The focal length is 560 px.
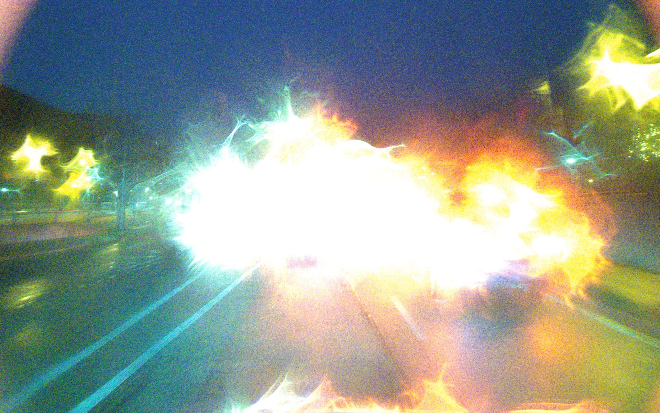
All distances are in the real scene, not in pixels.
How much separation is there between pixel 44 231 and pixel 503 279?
45.1 feet

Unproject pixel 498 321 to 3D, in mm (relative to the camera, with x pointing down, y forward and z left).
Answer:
(1589, 7822, -2297)

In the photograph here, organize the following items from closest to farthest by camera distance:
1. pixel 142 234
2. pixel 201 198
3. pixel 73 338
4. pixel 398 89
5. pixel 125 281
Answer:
pixel 73 338, pixel 125 281, pixel 142 234, pixel 201 198, pixel 398 89

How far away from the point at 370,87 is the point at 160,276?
2035 inches

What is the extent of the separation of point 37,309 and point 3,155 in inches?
1647

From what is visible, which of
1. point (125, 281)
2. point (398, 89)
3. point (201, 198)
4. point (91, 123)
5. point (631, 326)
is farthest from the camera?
point (398, 89)

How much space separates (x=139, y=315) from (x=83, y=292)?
104 inches

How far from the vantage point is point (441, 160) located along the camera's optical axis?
5962cm

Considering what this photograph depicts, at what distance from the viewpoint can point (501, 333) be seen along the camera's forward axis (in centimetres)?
683

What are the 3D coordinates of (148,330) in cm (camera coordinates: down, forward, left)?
(148, 678, 228)

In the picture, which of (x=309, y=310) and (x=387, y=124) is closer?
(x=309, y=310)

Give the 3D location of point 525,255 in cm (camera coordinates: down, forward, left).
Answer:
(73, 806, -275)

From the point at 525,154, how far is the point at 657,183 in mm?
6601

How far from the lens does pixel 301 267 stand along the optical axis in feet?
46.8

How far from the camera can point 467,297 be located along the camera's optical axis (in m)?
8.10

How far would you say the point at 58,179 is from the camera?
53.6 metres

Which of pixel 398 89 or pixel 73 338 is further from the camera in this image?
pixel 398 89

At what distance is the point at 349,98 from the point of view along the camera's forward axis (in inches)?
2409

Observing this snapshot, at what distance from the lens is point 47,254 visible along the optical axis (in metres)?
15.7

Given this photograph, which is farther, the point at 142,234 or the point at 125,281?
the point at 142,234

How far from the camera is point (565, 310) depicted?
814 centimetres

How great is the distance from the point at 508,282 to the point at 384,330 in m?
2.30

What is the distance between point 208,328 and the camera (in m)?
6.92
